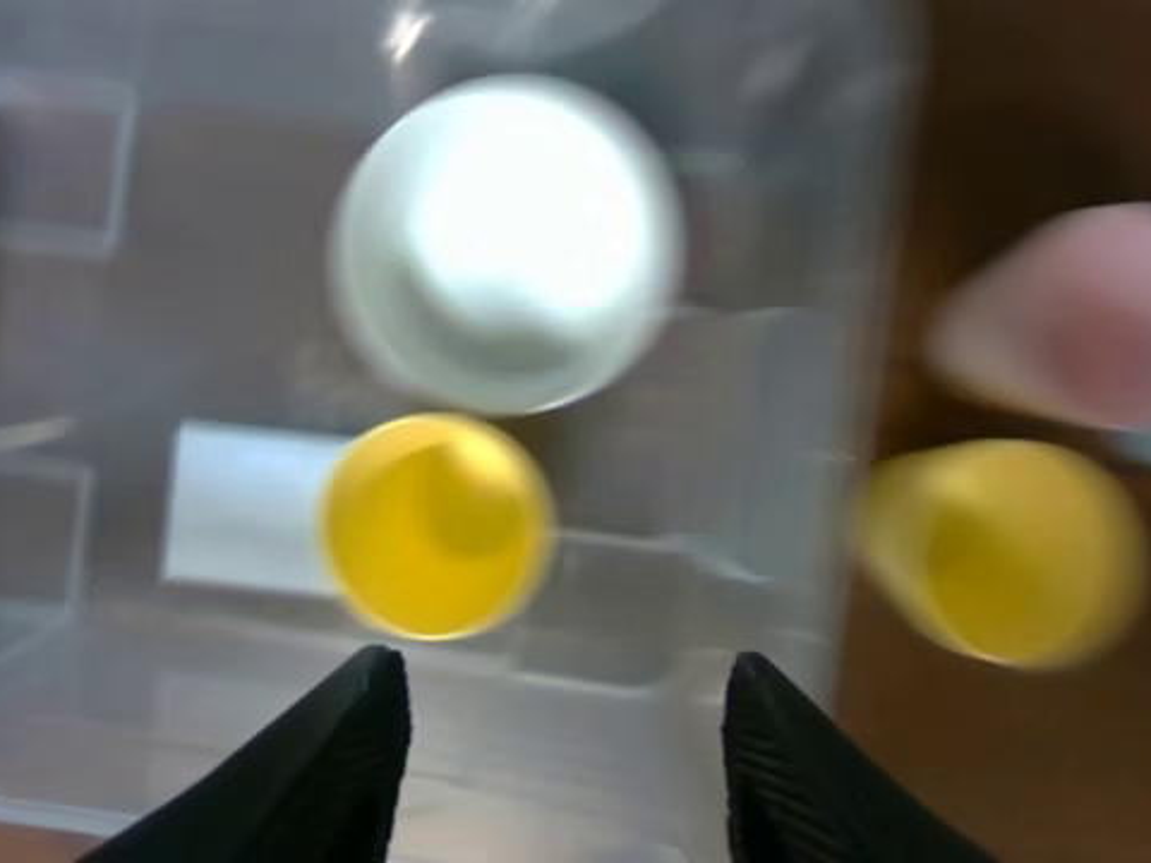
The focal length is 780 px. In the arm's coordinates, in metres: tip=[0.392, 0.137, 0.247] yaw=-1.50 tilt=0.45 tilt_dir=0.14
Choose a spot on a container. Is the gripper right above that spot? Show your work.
Container: at (65, 276)
Where the gripper would land: (576, 515)
Offset right in the image: about -0.238 m
Offset up in the image: about 0.107 m
Image right, in the arm's axes = (cos(yaw), sin(yaw)) = (cos(-1.50), sin(-1.50)) = (0.071, -0.997)
Image up, in the arm's axes = (-sin(yaw), cos(yaw)) = (0.997, 0.071)
Move = offset right * image right + offset up * image up = -0.238 * (0.071, -0.997) + 0.107 * (0.997, 0.071) = (0.090, 0.245) m
New position = tip + move = (0.392, 0.137) + (0.090, 0.245) = (0.482, 0.382) m
Distance to move = sqrt(0.090^2 + 0.245^2) = 0.261 m
Lined up (within 0.02 m)? 0.261 >= 0.02, so no
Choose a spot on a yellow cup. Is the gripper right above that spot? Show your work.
Yellow cup: at (1003, 535)
Where the gripper would land: (576, 515)
Offset right in the image: about 0.165 m
Offset up in the image: about -0.002 m
Image right, in the arm's axes = (cos(yaw), sin(yaw)) = (cos(-1.50), sin(-1.50)) = (0.071, -0.997)
Image up, in the arm's axes = (-sin(yaw), cos(yaw)) = (0.997, 0.071)
Move = offset right * image right + offset up * image up = 0.165 * (0.071, -0.997) + (-0.002) * (0.997, 0.071) = (0.010, -0.165) m
New position = tip + move = (0.392, 0.137) + (0.010, -0.165) = (0.402, -0.028) m
Distance to move = sqrt(0.010^2 + (-0.165)^2) = 0.165 m
Lined up (within 0.02 m)? 0.165 >= 0.02, so no
